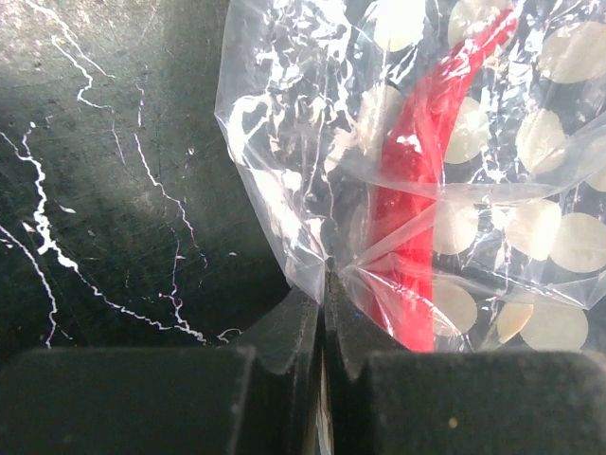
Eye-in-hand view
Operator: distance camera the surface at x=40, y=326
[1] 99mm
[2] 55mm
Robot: 1
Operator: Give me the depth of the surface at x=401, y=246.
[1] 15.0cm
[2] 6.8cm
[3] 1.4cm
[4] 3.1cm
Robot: 1
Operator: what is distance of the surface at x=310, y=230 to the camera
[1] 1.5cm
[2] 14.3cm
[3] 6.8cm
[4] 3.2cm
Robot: 2
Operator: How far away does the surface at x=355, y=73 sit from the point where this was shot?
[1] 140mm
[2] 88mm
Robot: 1
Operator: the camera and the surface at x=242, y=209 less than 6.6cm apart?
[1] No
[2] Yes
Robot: 1
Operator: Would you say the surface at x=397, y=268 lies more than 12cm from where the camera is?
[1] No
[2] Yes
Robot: 2
